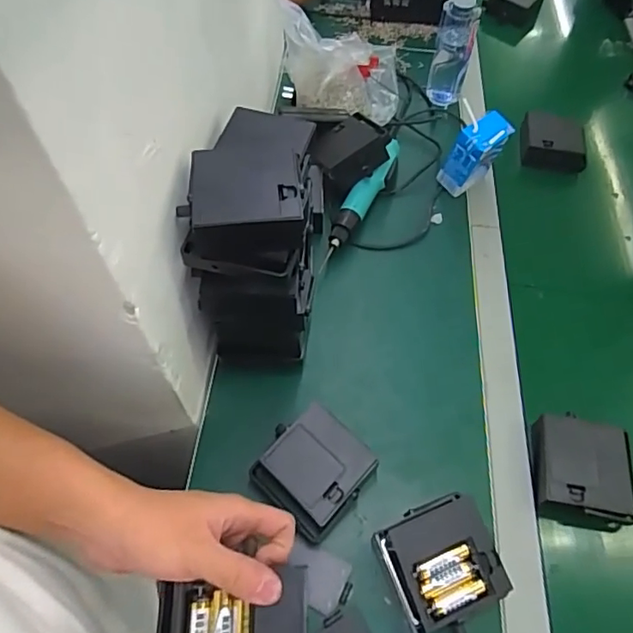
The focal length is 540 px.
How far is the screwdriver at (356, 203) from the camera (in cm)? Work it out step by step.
Opposite edges: (399, 150), (322, 264)
Real size parallel to the image plane ~ 18.0 cm
Size in the image = sqrt((399 - 322)**2 + (264 - 150)**2) = 138 px
Distance from the camera = focal length * real size / size in the image = 540 * 18.0 / 138 = 70.4 cm
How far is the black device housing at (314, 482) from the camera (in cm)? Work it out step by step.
Opposite edges: (341, 422), (276, 506)
Real size parallel to the image plane ~ 10.1 cm
Size in the image = sqrt((341 - 276)**2 + (506 - 422)**2) = 106 px
Distance from the camera = focal length * real size / size in the image = 540 * 10.1 / 106 = 51.5 cm
